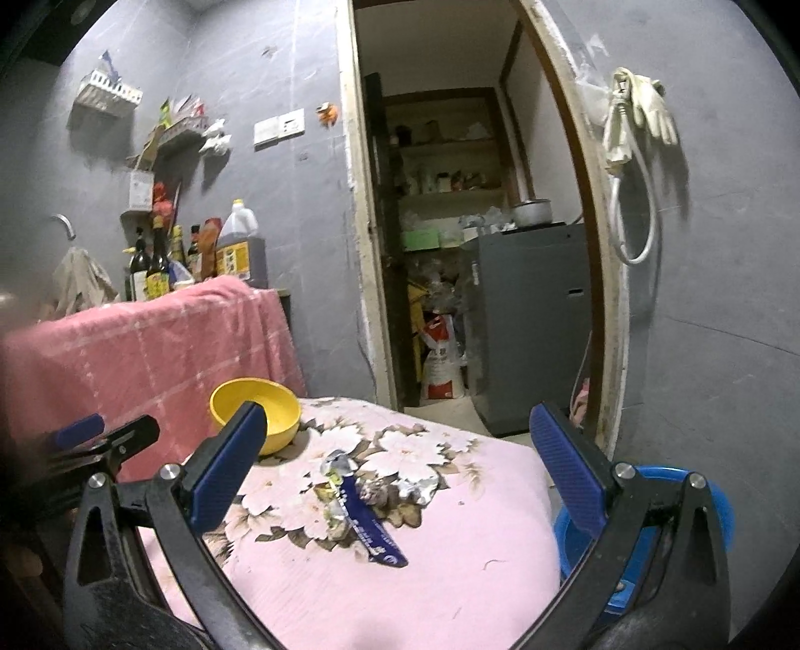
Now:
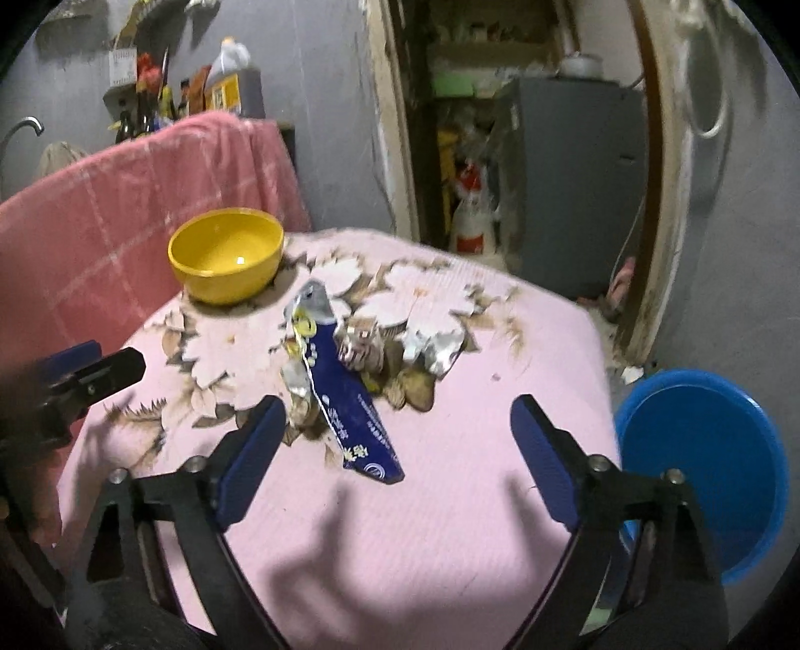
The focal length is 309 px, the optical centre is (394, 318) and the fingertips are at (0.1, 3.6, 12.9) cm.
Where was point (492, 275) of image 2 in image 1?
[456, 433]
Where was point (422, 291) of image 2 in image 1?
[407, 451]
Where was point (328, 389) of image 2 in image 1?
[356, 515]
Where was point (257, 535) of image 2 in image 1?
[317, 602]
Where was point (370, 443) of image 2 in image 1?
[385, 545]
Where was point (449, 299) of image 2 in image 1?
[426, 455]
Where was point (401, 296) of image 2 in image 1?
[392, 455]
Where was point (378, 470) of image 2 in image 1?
[393, 559]
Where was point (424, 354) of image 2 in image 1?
[413, 493]
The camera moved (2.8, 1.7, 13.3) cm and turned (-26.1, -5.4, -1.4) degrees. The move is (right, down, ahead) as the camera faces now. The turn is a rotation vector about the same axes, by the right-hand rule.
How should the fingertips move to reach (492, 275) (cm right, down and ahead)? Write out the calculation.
Match in image 1: (456, 433)
Lens distortion: too large to triangulate
Depth: about 33.1 cm
Right of the camera: about 10.9 cm
Down from the camera: about -4.8 cm
Offset = (right, down, depth) - fingertips = (10.9, -4.8, 33.1) - (0.1, 3.6, 12.9) = (10.8, -8.4, 20.2) cm
Between the fingers? no
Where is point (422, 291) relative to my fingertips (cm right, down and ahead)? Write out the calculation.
Match in image 1: (407, 451)
Lens distortion: too large to triangulate
Depth: about 29.2 cm
Right of the camera = (x - centre x) * depth / focal length = (422 - 394) * 29.2 / 309 = 2.6 cm
Down from the camera = (y - centre y) * depth / focal length = (291 - 318) * 29.2 / 309 = -2.6 cm
Offset = (right, down, depth) - fingertips = (2.6, -2.6, 29.2) - (0.1, 3.6, 12.9) = (2.5, -6.2, 16.3) cm
Between the fingers? no
